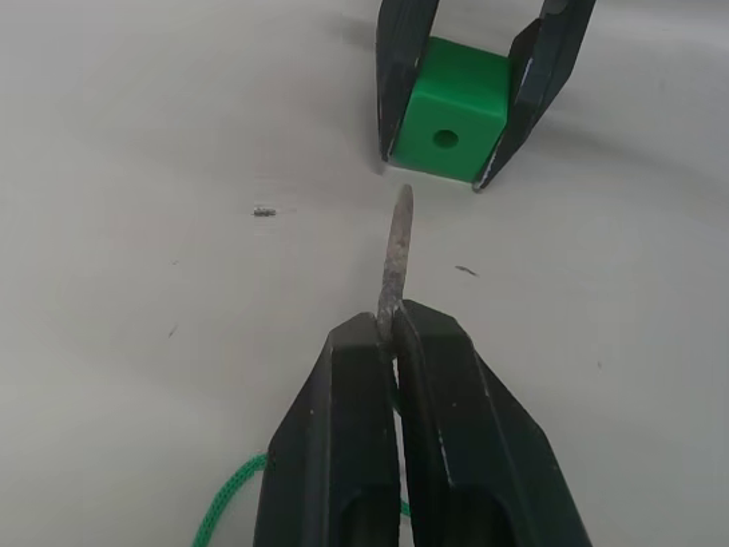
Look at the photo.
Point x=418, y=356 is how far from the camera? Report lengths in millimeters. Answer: 74mm.
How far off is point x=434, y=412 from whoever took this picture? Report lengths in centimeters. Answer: 6.5cm.
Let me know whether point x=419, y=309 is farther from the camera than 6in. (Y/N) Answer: N.
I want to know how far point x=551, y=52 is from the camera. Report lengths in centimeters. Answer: 15.4cm.
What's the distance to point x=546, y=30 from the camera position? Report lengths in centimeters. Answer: 15.3cm.
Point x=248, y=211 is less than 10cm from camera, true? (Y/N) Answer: N.
